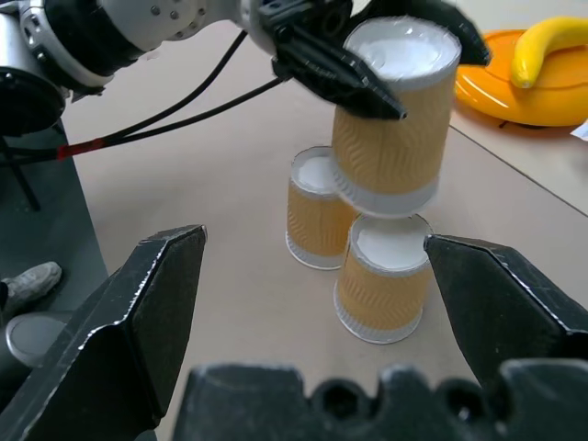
Which is the closer of the two, the spot at (231, 16) or the spot at (475, 119)? Reply in plain English.
=> Of the spot at (231, 16) and the spot at (475, 119), the camera is closer to the spot at (231, 16).
In this picture, how far from the camera is the spot at (101, 178) (centimetres)? A rough figure will do. Reply in plain English.
=> From the lens, the spot at (101, 178) is about 41 centimetres away.
Report the point-to-point distance between the spot at (548, 23) and the spot at (587, 409). Report lengths in centimetres. A rough figure will do. Reply in plain English.
=> The vector from the spot at (548, 23) to the spot at (587, 409) has a length of 50 centimetres.
Report the depth value at the spot at (587, 409). Report lengths in centimetres. A rough figure will do. Reply in plain English.
=> The camera is separated from the spot at (587, 409) by 5 centimetres.
Give me the range from the camera to the spot at (154, 23). Report lengths in centimetres. A rough figure will do. Reply in plain English.
=> The estimated depth of the spot at (154, 23) from the camera is 23 centimetres.
